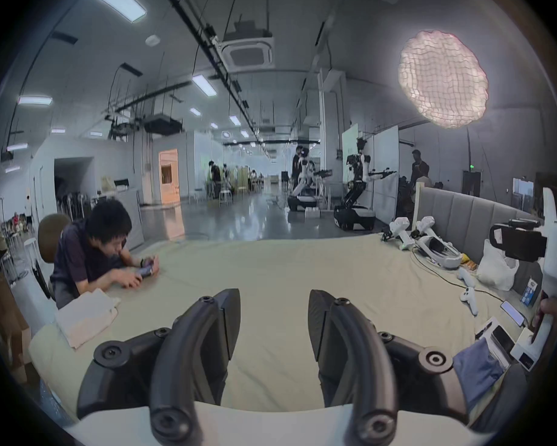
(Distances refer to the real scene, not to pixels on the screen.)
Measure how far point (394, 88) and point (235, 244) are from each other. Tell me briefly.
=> 7.92 m or so.
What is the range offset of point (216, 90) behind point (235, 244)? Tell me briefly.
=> 2.60 m behind.
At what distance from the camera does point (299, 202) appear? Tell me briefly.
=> 3.97 m.
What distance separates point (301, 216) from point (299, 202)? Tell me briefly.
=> Estimated: 0.39 m.
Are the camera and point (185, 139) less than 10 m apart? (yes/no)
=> Yes.
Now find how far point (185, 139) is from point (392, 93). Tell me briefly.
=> It's about 8.63 m.
